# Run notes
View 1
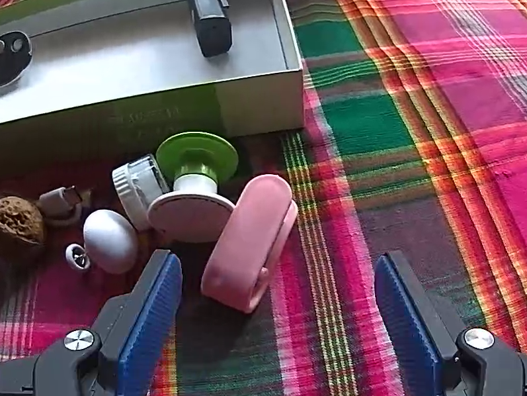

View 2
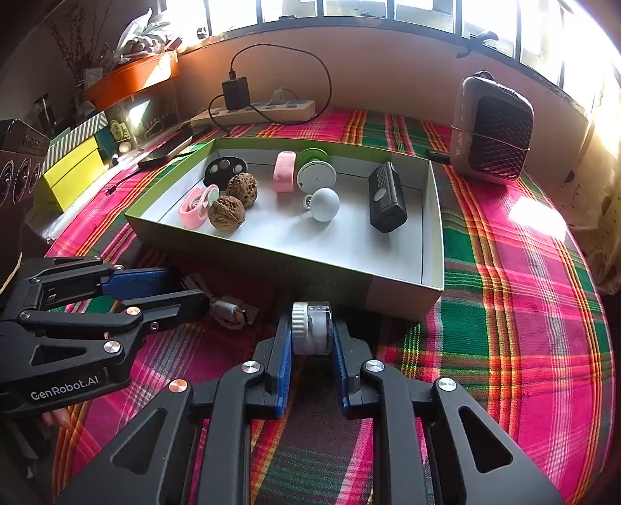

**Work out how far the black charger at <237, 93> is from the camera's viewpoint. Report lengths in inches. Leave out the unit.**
14.3

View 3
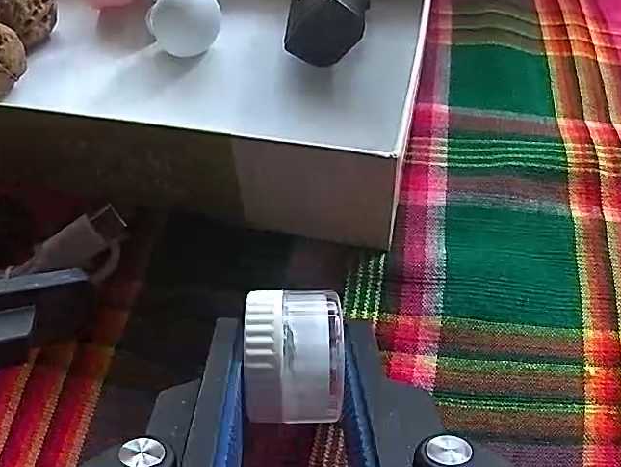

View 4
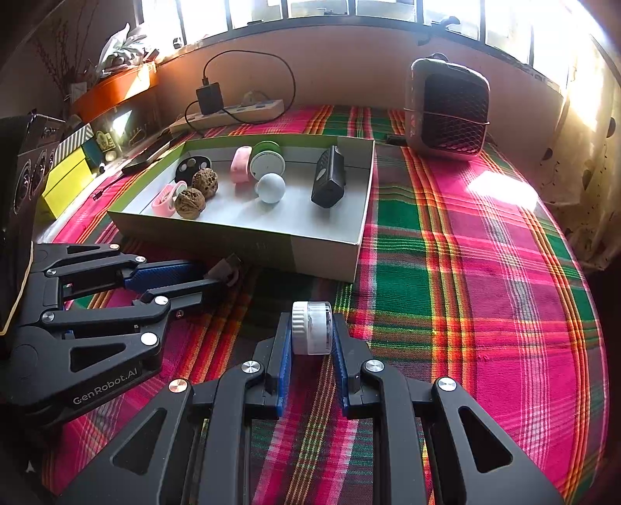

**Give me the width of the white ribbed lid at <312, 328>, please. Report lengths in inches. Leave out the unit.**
0.7

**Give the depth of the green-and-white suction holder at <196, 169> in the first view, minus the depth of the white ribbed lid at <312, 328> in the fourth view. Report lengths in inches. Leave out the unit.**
1.9

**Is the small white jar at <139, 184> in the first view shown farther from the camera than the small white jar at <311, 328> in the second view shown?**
Yes.

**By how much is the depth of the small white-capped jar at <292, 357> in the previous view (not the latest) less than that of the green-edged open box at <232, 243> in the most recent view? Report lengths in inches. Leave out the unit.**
1.8

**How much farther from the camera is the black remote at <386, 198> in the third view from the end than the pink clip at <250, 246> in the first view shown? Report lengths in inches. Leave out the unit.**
1.3

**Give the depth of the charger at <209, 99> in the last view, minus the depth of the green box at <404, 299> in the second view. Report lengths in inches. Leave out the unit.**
10.3

